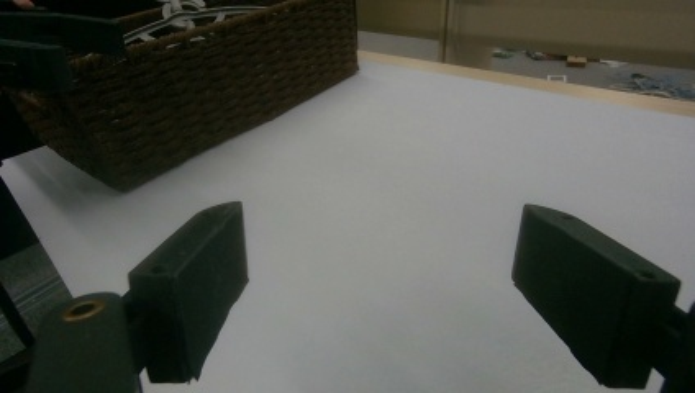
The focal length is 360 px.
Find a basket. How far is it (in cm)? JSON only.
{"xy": [159, 102], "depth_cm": 33.6}
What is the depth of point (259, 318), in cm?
21.9
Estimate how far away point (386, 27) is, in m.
1.80
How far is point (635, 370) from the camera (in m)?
0.07
